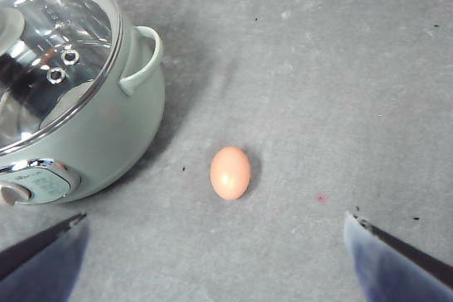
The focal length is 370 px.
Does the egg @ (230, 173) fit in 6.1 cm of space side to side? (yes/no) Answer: Yes.
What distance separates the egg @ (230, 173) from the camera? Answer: Approximately 37.9 cm.
